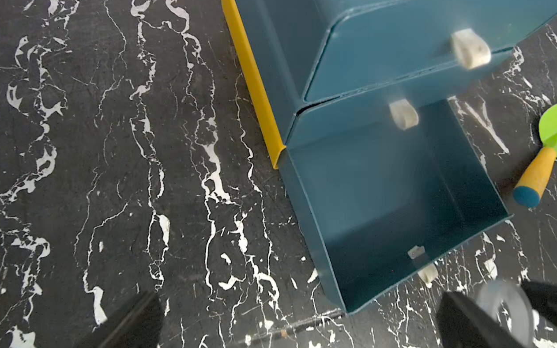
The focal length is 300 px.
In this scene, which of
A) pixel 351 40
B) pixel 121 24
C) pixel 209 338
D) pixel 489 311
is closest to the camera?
pixel 351 40

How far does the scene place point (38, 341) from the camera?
0.269m

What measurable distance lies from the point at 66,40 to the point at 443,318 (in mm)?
405

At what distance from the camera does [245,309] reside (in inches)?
11.37

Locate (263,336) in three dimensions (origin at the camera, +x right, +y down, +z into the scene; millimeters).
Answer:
(-12, 135, 286)

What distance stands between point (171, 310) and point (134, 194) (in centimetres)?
10.4

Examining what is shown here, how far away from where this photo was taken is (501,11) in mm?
146

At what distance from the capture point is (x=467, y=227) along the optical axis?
308 mm

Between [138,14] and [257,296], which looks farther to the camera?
[138,14]

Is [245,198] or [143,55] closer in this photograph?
[245,198]

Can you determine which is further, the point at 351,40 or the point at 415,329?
the point at 415,329

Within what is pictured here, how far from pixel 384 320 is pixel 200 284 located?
17.9 cm

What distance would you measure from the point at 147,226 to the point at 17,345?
119 millimetres

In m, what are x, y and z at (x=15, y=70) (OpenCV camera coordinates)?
(-0.265, -0.100, 0.314)

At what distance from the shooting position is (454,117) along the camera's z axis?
0.292 m

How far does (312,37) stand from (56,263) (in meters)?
0.286

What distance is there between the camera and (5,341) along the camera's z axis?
26.7cm

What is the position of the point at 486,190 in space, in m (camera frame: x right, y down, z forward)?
(0.210, 0.015, 0.285)

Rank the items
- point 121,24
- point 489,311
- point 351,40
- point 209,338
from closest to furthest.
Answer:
point 351,40 → point 209,338 → point 489,311 → point 121,24

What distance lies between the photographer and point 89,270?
28.3cm

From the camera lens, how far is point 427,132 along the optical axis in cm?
33.7

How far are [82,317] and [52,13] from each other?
0.969 feet

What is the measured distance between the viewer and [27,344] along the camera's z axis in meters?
0.268
